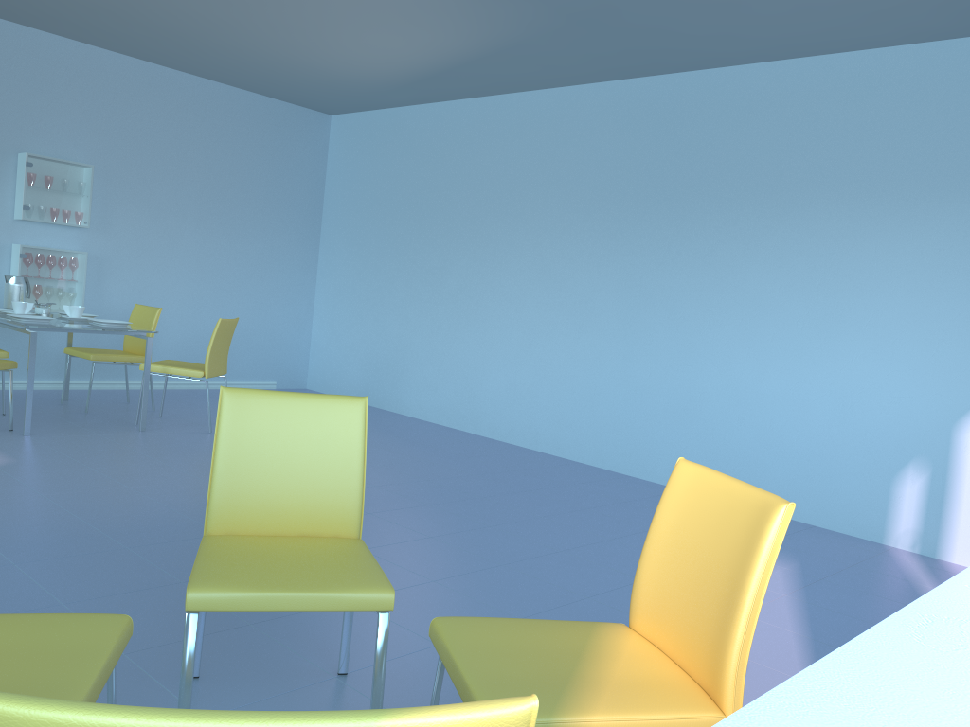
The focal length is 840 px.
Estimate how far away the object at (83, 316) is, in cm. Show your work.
Endpoints: (58, 315), (97, 317)
Physical size ≈ 25.3 cm
Size in pixels = √((97 - 58)² + (317 - 315)²) = 39 px
Distance from the camera = focal length · physical size / size in pixels = 840 · 25.3 / 39 = 544.9 cm
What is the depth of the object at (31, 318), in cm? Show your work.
Endpoints: (5, 317), (51, 318)
Physical size ≈ 26.2 cm
Size in pixels = √((51 - 5)² + (318 - 317)²) = 46 px
Distance from the camera = focal length · physical size / size in pixels = 840 · 26.2 / 46 = 478.4 cm
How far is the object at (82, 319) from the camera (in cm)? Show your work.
Endpoints: (60, 317), (95, 318)
Physical size ≈ 21.5 cm
Size in pixels = √((95 - 60)² + (318 - 317)²) = 35 px
Distance from the camera = focal length · physical size / size in pixels = 840 · 21.5 / 35 = 516.0 cm
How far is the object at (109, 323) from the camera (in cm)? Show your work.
Endpoints: (89, 321), (130, 325)
Physical size ≈ 24.7 cm
Size in pixels = √((130 - 89)² + (325 - 321)²) = 41 px
Distance from the camera = focal length · physical size / size in pixels = 840 · 24.7 / 41 = 506.0 cm
